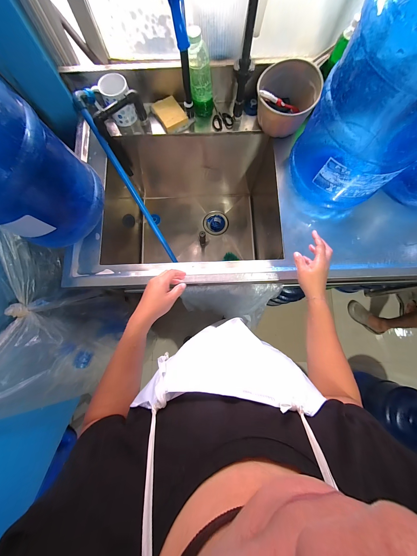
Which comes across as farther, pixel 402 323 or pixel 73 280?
pixel 402 323

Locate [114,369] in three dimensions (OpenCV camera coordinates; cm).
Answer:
(-17.3, 16.9, 38.9)

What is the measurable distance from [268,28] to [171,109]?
0.339 meters

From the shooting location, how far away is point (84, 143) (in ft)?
2.216

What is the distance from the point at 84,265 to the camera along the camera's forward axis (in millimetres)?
594

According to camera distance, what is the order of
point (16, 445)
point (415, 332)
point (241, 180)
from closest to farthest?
point (16, 445) < point (241, 180) < point (415, 332)

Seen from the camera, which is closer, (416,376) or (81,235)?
(81,235)

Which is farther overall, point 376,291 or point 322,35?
point 376,291

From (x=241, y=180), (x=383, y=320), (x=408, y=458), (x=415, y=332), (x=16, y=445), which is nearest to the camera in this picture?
(x=408, y=458)

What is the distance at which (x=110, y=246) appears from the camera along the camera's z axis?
935 millimetres

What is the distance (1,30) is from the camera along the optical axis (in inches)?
21.98

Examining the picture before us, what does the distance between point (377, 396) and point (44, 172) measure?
1.564m

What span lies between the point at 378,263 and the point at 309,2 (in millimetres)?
720

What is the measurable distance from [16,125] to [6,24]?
0.496 m

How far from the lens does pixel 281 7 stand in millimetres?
564

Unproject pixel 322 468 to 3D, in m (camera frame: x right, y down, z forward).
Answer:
(0.098, 0.165, 0.183)

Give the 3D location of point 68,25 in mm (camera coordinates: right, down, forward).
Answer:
(-416, -750, 629)

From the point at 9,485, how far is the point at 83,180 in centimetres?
91.0

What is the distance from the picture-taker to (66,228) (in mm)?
551

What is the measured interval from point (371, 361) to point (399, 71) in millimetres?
1573

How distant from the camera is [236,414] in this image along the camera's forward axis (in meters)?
0.226

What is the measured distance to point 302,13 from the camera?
0.578m

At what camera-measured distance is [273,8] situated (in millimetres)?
564
